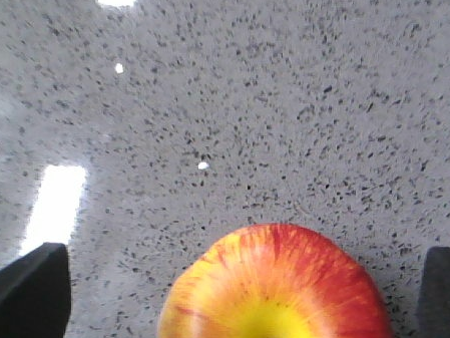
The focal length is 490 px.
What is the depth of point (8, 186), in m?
0.23
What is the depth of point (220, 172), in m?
0.22
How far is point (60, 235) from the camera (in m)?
0.21
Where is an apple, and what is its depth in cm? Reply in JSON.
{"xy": [274, 325], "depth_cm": 13.8}
